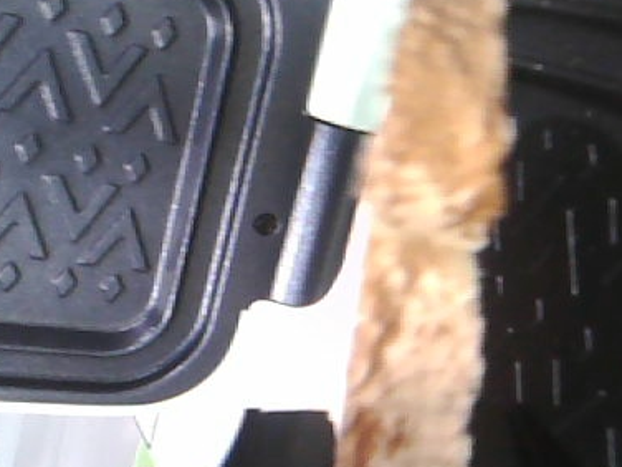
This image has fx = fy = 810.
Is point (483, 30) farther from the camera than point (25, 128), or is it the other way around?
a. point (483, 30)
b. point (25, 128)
b
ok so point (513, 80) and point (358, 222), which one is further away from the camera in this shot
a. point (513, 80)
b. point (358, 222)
b
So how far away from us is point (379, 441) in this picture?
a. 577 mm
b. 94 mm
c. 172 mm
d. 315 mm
b
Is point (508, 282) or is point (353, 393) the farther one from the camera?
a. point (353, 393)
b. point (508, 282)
b
